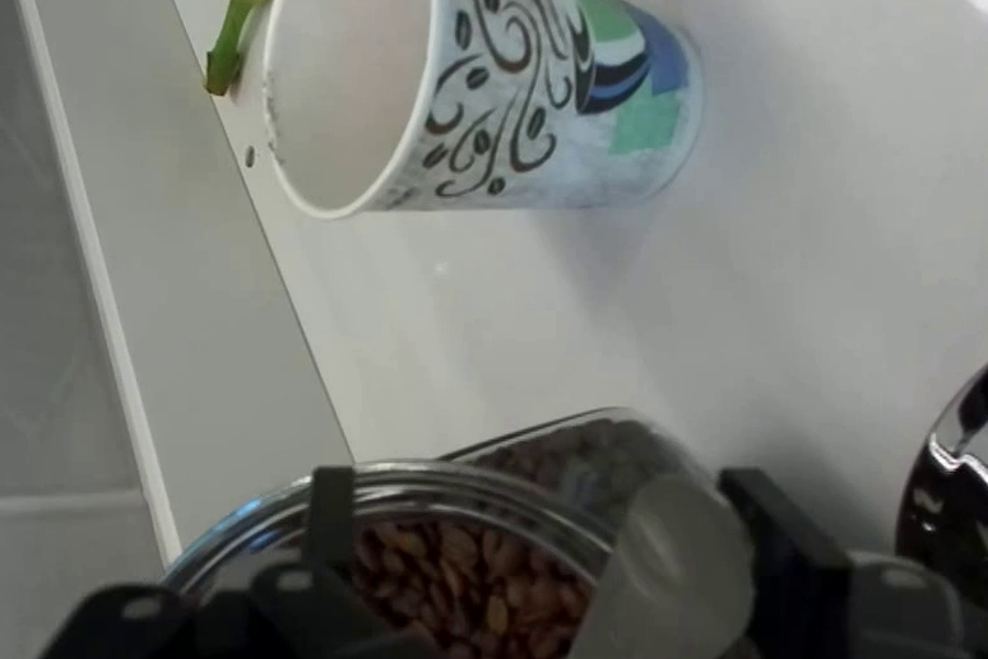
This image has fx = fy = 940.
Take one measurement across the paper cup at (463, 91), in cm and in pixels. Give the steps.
Physical size ≈ 13.1 cm
Edge pixels: (263, 91), (700, 91)
Size in pixels = 700 - 263 = 437 px
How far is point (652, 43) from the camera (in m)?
0.269
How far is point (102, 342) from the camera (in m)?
0.453
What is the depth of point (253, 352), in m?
0.476
